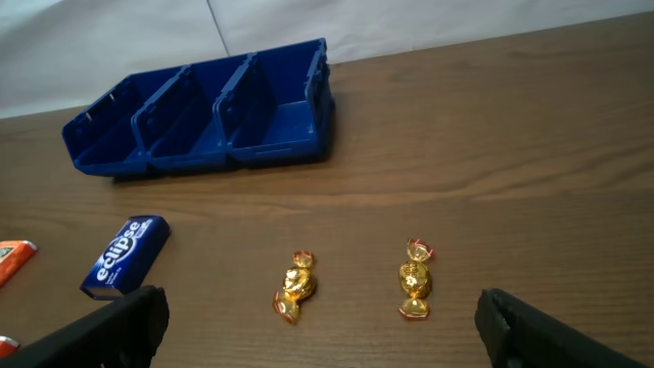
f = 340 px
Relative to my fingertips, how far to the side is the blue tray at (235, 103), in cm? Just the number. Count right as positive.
-10.5
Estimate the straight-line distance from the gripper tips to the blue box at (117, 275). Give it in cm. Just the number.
24.5
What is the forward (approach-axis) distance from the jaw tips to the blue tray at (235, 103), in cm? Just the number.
29.2
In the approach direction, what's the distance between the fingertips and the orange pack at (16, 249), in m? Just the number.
0.191
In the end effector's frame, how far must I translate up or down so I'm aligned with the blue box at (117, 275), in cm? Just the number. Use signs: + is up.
-11.8
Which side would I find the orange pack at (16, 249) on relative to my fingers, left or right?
left
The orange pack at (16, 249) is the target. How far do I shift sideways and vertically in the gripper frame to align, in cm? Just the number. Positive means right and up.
-32.1, -14.5
